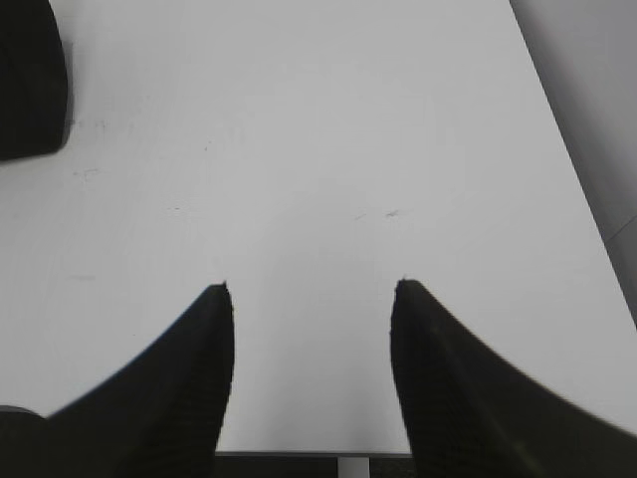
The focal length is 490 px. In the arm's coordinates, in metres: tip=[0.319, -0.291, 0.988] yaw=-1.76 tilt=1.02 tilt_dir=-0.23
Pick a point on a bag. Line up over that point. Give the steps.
Bag: pixel (30, 84)
Where the gripper would land: (286, 462)
Offset right in the image: about -0.204 m
Offset up in the image: about 0.254 m
Image right, in the arm's axes = (cos(yaw), sin(yaw)) = (cos(-1.76), sin(-1.76)) = (-0.188, -0.982)
Image up, in the arm's axes = (-sin(yaw), cos(yaw)) = (0.982, -0.188)
Move = offset right * image right + offset up * image up = -0.204 * (-0.188, -0.982) + 0.254 * (0.982, -0.188) = (0.288, 0.153) m
Goal = tip + move = (0.319, -0.291) + (0.288, 0.153) = (0.607, -0.138) m
Length of the move = sqrt(0.288^2 + 0.153^2) = 0.326 m
Lined up already (within 0.02 m)? 0.326 >= 0.02, so no
